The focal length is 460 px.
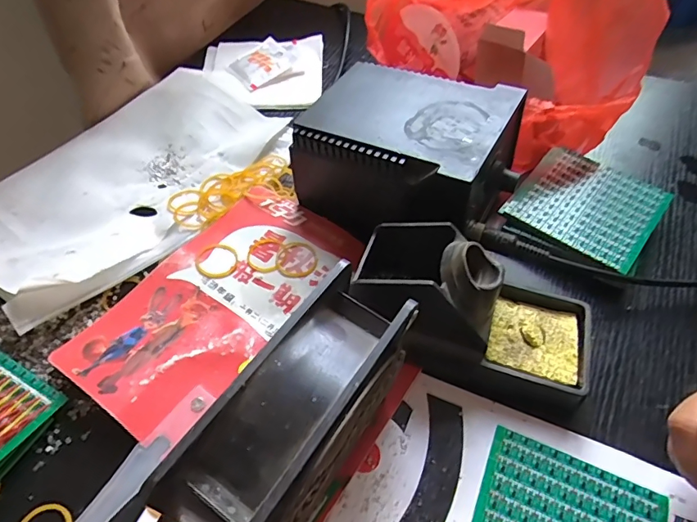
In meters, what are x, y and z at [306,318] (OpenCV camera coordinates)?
(-0.017, 0.024, 0.192)

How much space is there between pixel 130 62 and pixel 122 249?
204mm

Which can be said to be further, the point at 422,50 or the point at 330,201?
the point at 422,50

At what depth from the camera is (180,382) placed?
0.947ft

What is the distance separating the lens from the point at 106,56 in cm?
42.3

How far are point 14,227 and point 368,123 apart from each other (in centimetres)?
28.9

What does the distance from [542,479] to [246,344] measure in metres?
0.195

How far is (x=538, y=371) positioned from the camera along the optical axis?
0.937 ft

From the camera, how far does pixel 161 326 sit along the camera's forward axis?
314mm

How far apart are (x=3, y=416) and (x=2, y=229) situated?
6.43 inches

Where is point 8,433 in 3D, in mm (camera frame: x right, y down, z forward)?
(-195, 99, 265)

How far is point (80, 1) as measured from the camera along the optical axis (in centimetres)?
39.8

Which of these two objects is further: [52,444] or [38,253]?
[38,253]

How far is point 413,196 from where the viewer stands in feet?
1.053

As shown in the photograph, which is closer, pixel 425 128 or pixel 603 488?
pixel 603 488

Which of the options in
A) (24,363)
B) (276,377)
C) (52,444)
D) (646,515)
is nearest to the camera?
(276,377)

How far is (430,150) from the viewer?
0.299 meters

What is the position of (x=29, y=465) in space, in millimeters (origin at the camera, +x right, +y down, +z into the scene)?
(-186, 119, 270)

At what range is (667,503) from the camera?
253 millimetres

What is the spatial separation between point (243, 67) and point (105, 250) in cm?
26.3

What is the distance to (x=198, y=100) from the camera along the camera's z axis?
45.3cm

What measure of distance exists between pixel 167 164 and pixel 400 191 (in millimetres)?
222

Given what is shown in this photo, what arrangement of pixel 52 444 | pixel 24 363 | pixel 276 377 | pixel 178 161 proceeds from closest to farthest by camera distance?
pixel 276 377
pixel 52 444
pixel 24 363
pixel 178 161
